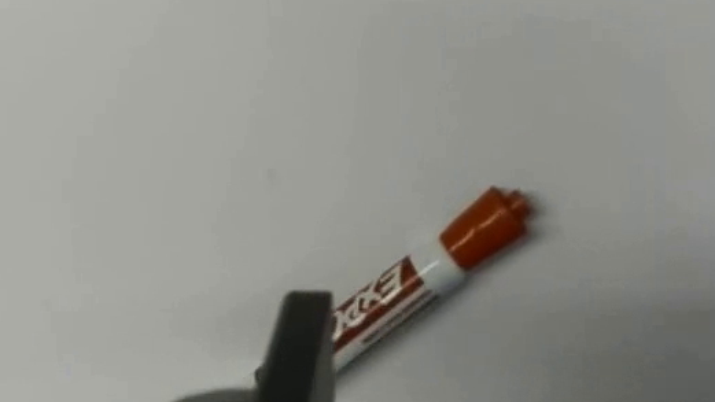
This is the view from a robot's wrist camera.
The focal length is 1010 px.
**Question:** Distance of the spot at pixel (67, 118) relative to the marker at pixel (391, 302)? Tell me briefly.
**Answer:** It comes to 12.1 cm.

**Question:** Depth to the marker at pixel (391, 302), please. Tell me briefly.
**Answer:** Around 32.6 cm.

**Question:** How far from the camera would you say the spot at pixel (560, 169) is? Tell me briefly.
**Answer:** 31.7 cm or so.

